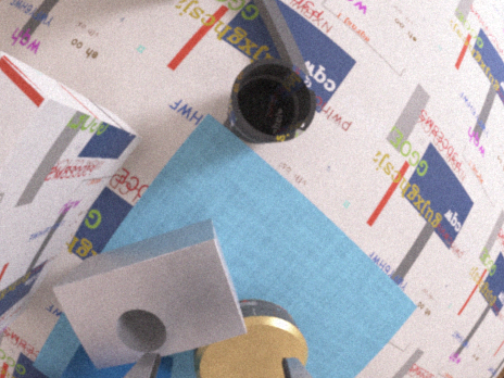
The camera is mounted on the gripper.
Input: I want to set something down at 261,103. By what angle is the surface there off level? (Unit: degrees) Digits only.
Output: 0
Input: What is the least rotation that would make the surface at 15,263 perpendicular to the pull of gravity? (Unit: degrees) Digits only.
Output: 90
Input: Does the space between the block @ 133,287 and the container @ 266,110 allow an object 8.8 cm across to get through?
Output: No.
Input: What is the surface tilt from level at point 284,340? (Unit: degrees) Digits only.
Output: 0
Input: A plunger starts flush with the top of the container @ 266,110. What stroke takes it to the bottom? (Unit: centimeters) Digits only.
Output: 4.9
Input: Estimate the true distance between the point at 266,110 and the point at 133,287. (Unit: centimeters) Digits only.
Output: 14.2
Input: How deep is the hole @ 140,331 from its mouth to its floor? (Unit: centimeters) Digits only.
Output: 4.2
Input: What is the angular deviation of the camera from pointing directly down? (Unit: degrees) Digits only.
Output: 11
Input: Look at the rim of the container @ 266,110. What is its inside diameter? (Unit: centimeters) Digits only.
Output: 4.0
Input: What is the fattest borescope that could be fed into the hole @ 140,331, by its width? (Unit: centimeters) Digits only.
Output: 3.0
